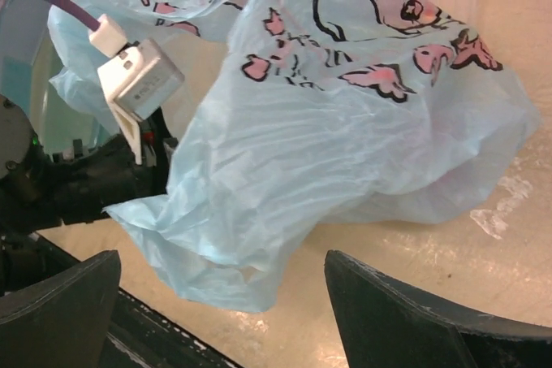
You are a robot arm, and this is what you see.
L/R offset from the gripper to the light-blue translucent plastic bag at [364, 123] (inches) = 3 to the right
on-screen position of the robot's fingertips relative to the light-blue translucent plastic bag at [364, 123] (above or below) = below
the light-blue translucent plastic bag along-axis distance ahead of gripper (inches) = 4
